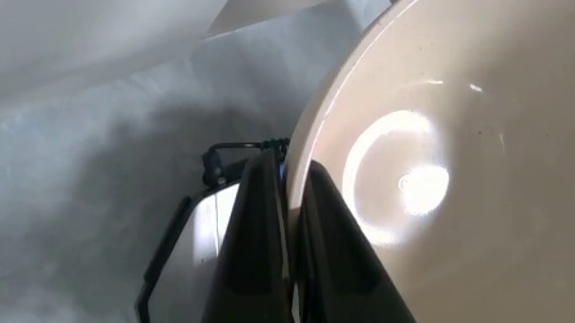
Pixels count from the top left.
The spot at (551,157) sits 166 millimeters from the camera.
Seen from the camera, the bowl at (513,183) lies at a depth of 173 millimeters.
Taking depth into account, the bowl at (513,183) and the spot at (472,268) are 37 millimeters apart.
When the spot at (472,268) and the spot at (130,292) are compared by camera distance, the farther is the spot at (130,292).
Checking the spot at (175,218) against the spot at (548,193), the one with less depth is the spot at (548,193).
In camera coordinates, the spot at (246,134) has a depth of 769 millimeters.
